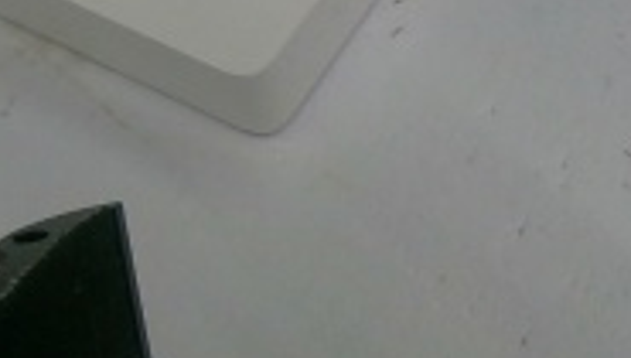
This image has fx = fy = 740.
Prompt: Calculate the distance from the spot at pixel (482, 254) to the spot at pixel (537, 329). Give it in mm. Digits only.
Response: 27

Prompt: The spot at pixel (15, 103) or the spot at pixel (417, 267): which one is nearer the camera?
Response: spot at pixel (417, 267)

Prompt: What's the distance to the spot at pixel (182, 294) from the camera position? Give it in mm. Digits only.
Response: 210

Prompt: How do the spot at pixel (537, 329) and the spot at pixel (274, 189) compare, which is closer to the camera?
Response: spot at pixel (537, 329)

